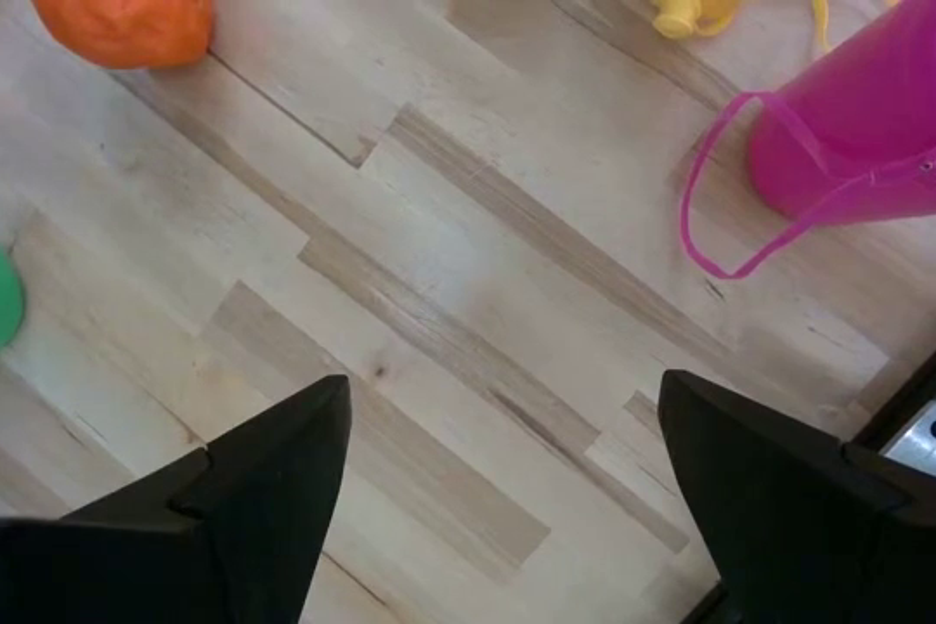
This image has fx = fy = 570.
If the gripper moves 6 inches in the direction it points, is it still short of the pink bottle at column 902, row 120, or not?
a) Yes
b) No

b

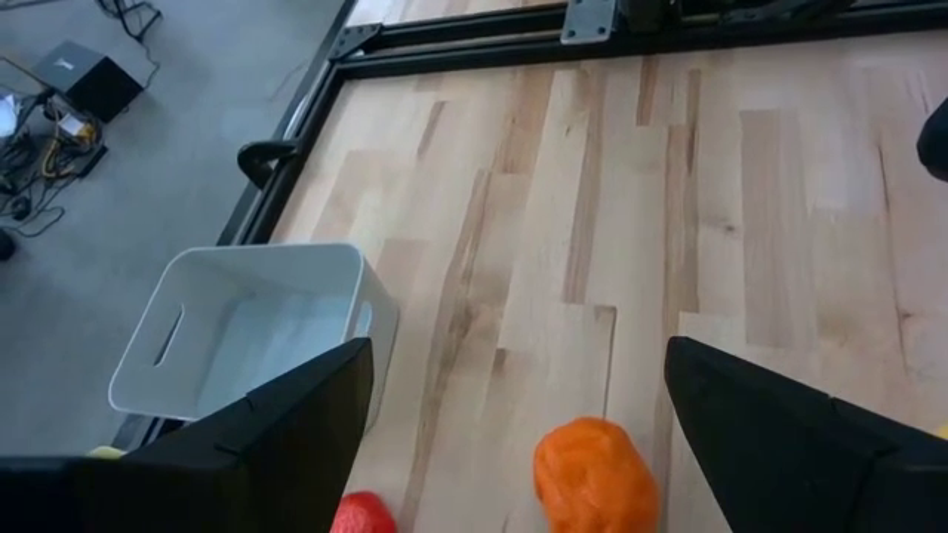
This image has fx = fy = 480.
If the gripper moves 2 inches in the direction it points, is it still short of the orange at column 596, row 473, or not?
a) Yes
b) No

a

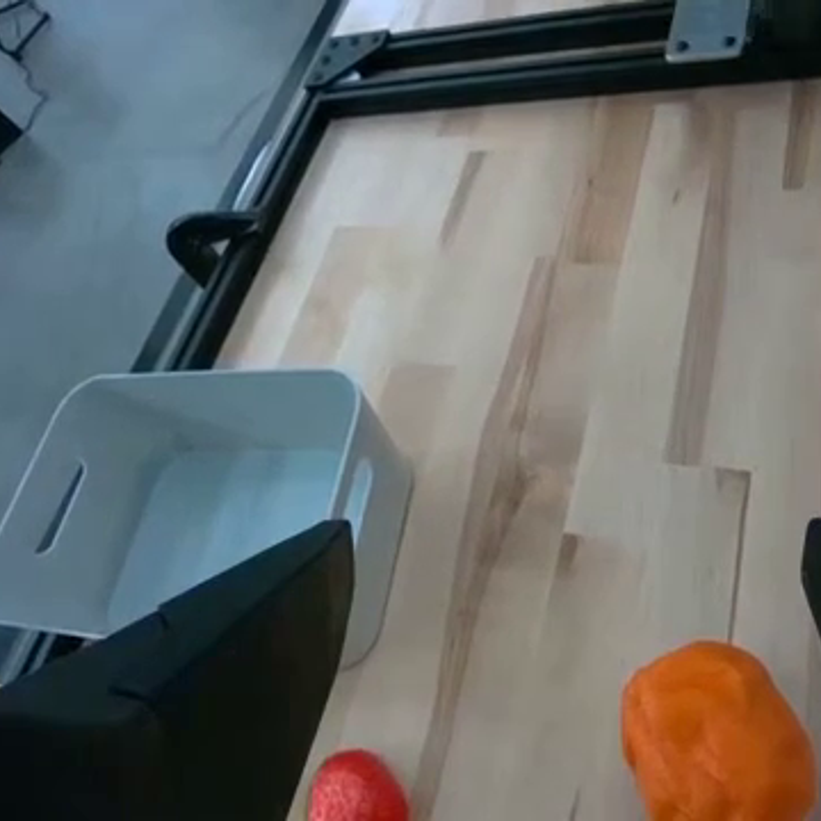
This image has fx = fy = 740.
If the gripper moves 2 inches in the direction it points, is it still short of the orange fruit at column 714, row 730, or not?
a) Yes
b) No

a

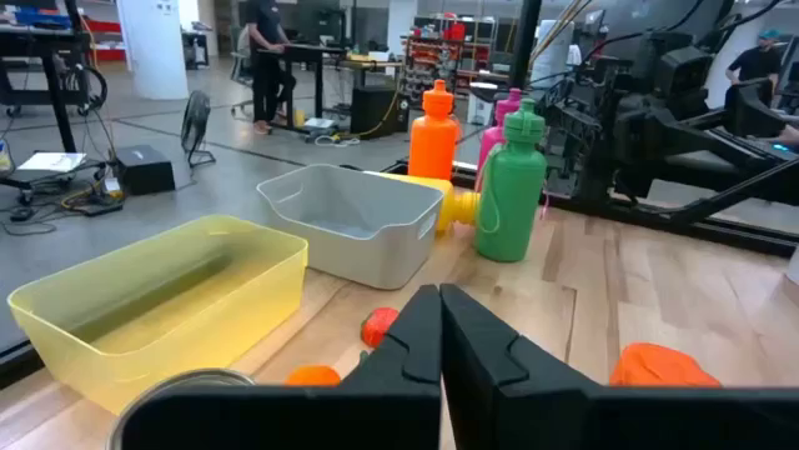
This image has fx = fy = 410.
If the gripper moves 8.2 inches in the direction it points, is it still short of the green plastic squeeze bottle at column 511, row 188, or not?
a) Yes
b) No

a

